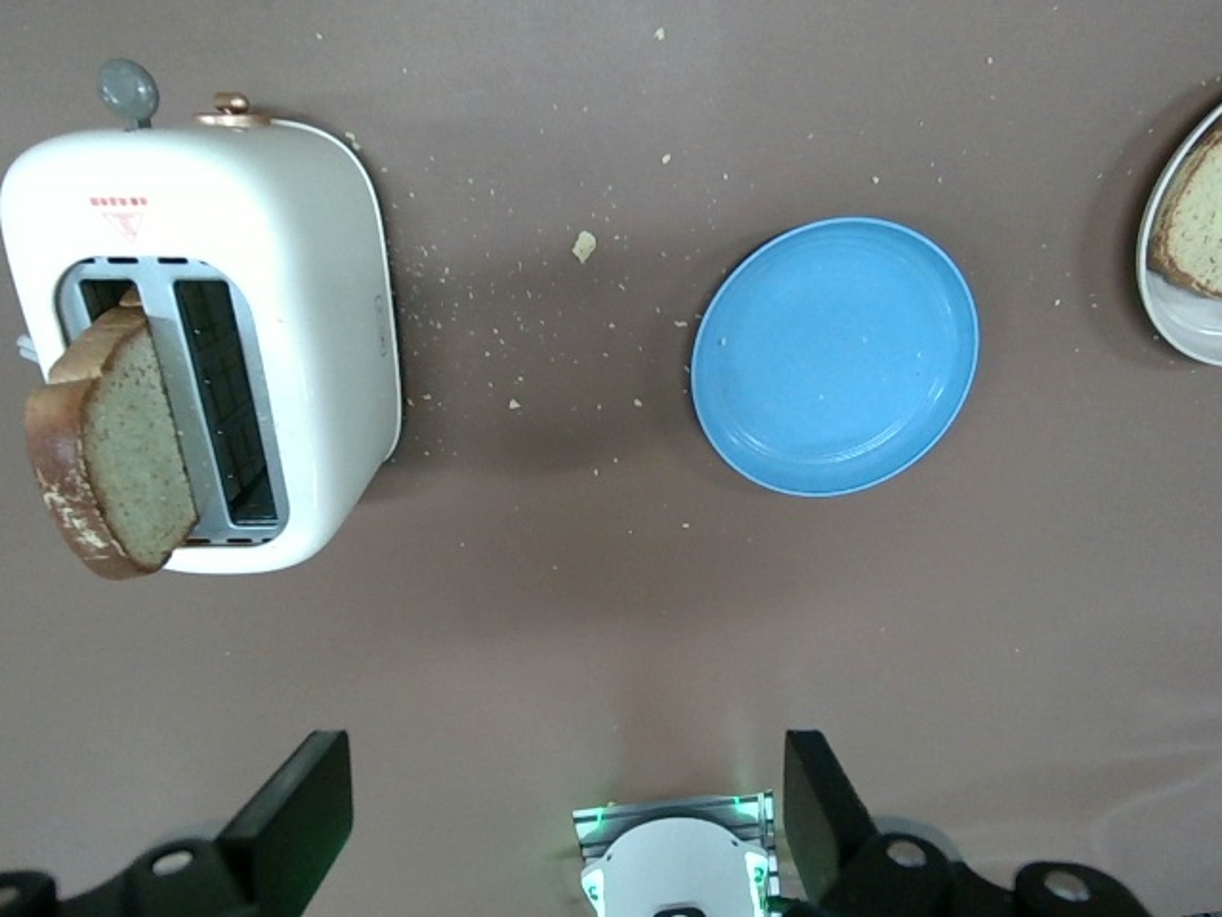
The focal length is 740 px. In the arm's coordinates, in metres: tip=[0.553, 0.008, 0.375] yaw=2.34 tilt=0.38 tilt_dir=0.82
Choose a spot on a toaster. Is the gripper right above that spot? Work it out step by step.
Toaster: at (235, 218)
Spot straight below the gripper: (588, 306)
Offset right in the picture ≈ -0.150 m
Offset up in the picture ≈ 0.084 m
Picture right, in the arm's axes = (cos(yaw), sin(yaw)) = (cos(2.34), sin(2.34)) = (-0.696, 0.718)
Picture up, in the arm's axes = (-sin(yaw), cos(yaw)) = (-0.718, -0.696)
Move = offset right × picture right + offset up × picture up = -0.150 × (-0.696, 0.718) + 0.084 × (-0.718, -0.696) = (0.044, -0.166) m
Goal = tip + move = (0.553, 0.008) + (0.044, -0.166) = (0.597, -0.158) m
Distance to move = √(0.044² + (-0.166)²) = 0.172 m
Lined up (within 0.02 m)? 0.172 ≥ 0.02, so no
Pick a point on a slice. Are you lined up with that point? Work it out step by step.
Slice: at (104, 447)
Spot straight below the gripper: (588, 306)
Offset right in the picture ≈ -0.199 m
Offset up in the picture ≈ 0.002 m
Picture right, in the arm's axes = (cos(yaw), sin(yaw)) = (cos(2.34), sin(2.34)) = (-0.696, 0.718)
Picture up, in the arm's axes = (-sin(yaw), cos(yaw)) = (-0.718, -0.696)
Move = offset right × picture right + offset up × picture up = -0.199 × (-0.696, 0.718) + 0.002 × (-0.718, -0.696) = (0.137, -0.144) m
Goal = tip + move = (0.553, 0.008) + (0.137, -0.144) = (0.690, -0.136) m
Distance to move = √(0.137² + (-0.144)²) = 0.199 m
Lined up (within 0.02 m)? 0.199 ≥ 0.02, so no
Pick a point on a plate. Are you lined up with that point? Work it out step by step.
Plate: at (837, 344)
Spot straight below the gripper: (588, 306)
Offset right in the picture ≈ 0.174 m
Offset up in the picture ≈ -0.029 m
Picture right, in the arm's axes = (cos(yaw), sin(yaw)) = (cos(2.34), sin(2.34)) = (-0.696, 0.718)
Picture up, in the arm's axes = (-sin(yaw), cos(yaw)) = (-0.718, -0.696)
Move = offset right × picture right + offset up × picture up = 0.174 × (-0.696, 0.718) + (-0.029) × (-0.718, -0.696) = (-0.100, 0.145) m
Goal = tip + move = (0.553, 0.008) + (-0.100, 0.145) = (0.453, 0.153) m
Distance to move = √((-0.100)² + 0.145²) = 0.176 m
Lined up (within 0.02 m)? 0.176 ≥ 0.02, so no
